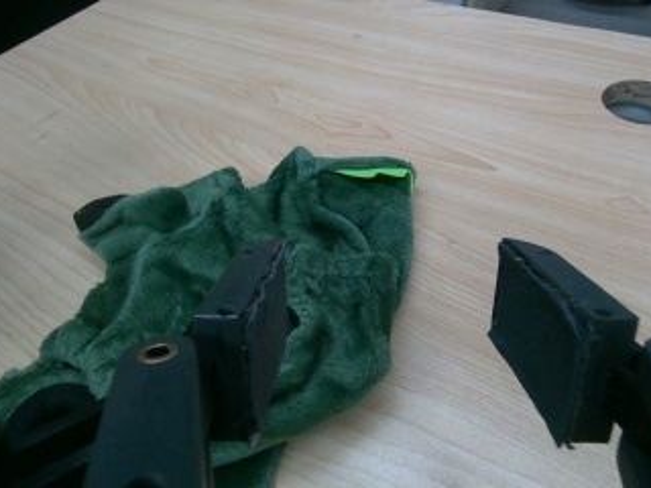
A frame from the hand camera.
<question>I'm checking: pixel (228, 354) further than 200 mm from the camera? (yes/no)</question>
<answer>no</answer>
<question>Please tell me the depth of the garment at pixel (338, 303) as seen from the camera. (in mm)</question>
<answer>180 mm.</answer>
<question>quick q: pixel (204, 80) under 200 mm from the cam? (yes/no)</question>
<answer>no</answer>
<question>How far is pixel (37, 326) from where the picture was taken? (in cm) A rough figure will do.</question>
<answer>Roughly 24 cm.</answer>
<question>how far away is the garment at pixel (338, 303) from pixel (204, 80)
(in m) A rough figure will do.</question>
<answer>Roughly 0.27 m.</answer>
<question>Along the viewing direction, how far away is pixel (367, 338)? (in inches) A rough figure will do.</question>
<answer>About 7 in.</answer>
